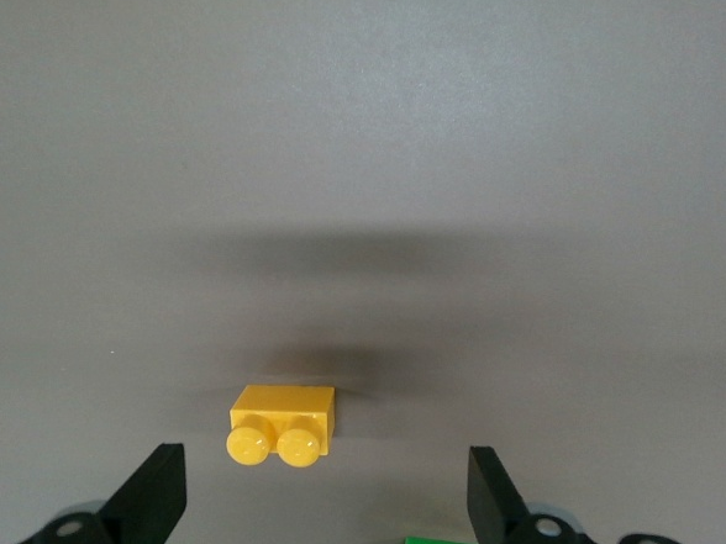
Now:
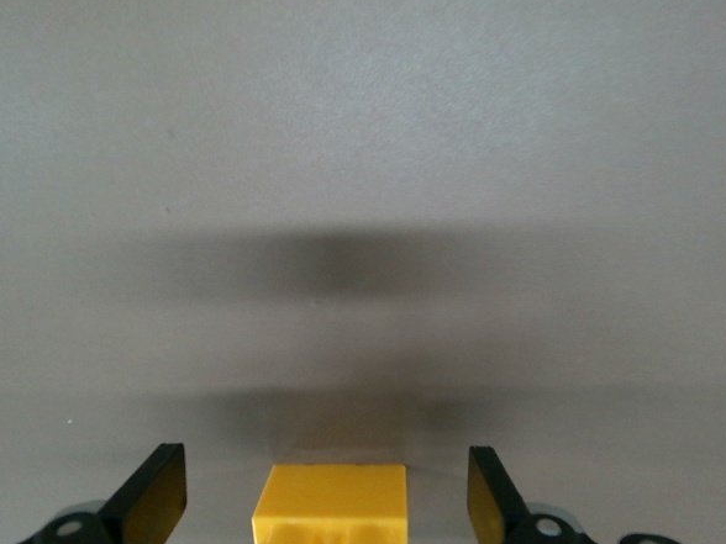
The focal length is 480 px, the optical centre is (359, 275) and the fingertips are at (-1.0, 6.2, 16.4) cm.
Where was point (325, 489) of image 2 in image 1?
[279, 397]
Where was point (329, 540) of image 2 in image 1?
[278, 423]
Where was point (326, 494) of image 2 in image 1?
[279, 399]
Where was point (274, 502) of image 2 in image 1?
[245, 403]
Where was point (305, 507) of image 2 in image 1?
[265, 406]
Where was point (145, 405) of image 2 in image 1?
[166, 343]
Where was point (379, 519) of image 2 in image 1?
[311, 413]
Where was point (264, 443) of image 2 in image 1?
[243, 369]
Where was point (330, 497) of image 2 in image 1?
[281, 401]
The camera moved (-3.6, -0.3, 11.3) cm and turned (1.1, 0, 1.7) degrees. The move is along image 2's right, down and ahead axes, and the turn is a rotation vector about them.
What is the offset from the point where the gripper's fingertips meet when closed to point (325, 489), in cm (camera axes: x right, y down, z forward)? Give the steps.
In image 1: (279, 397)
Lens distortion: small
With the camera's turn undone = (279, 397) rotated by (-1.1, 0, -1.7) degrees = (282, 409)
Disparity in y = 409 - 489 = -80 px
Pixels from centre = 409 - 275 = 134 px
Depth = (focal length · move down - pixels from centre · move ahead) / disparity = (480 · (-0.3) - 134 · 11.3) / (-80) = (-144 - 1514.2) / (-80) = -1658.2 / (-80) = 20.7 cm
Right of the camera = (x - centre x) · depth / focal length = (325 - 359) · 20.7 / 480 = -1.5 cm
Down from the camera = (y - centre y) · depth / focal length = (489 - 275) · 20.7 / 480 = 9.2 cm
Offset = (right, down, depth) - fingertips = (-1.5, 9.2, 20.7) - (-1.0, 6.2, 16.4) = (-0.5, 3.0, 4.3) cm
Between the fingers? no
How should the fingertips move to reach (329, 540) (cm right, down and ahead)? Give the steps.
In image 1: (278, 423)
Lens distortion: small
With the camera's turn undone = (278, 423) rotated by (-1.1, 0, -1.7) degrees = (282, 436)
Disparity in y = 436 - 540 = -104 px
Pixels from centre = 436 - 275 = 161 px
Depth = (focal length · move down - pixels from centre · move ahead) / disparity = (480 · (-0.3) - 161 · 11.3) / (-104) = (-144 - 1819.3) / (-104) = -1963.3 / (-104) = 18.9 cm
Right of the camera = (x - centre x) · depth / focal length = (329 - 359) · 18.9 / 480 = -1.2 cm
Down from the camera = (y - centre y) · depth / focal length = (540 - 275) · 18.9 / 480 = 10.4 cm
Offset = (right, down, depth) - fingertips = (-1.2, 10.4, 18.9) - (-1.0, 6.2, 16.4) = (-0.2, 4.2, 2.5) cm
Between the fingers? no
